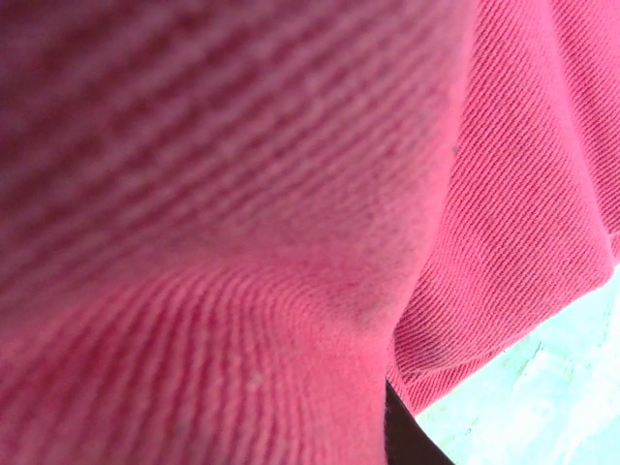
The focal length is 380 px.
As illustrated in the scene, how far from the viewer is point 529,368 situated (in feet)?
0.509

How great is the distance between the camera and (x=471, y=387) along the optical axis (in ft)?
0.463

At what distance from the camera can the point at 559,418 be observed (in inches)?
6.98

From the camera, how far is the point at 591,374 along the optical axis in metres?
0.179

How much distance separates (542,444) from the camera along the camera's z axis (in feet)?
0.581

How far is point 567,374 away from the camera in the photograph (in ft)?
0.556

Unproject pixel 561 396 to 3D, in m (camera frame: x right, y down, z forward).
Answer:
(0.113, 0.075, 0.173)

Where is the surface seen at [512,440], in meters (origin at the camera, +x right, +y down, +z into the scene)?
(0.087, 0.090, 0.165)

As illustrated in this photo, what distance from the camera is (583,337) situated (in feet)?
0.549

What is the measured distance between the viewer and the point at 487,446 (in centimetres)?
15.7

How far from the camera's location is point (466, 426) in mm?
147

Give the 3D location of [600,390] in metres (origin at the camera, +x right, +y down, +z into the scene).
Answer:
(0.142, 0.078, 0.188)
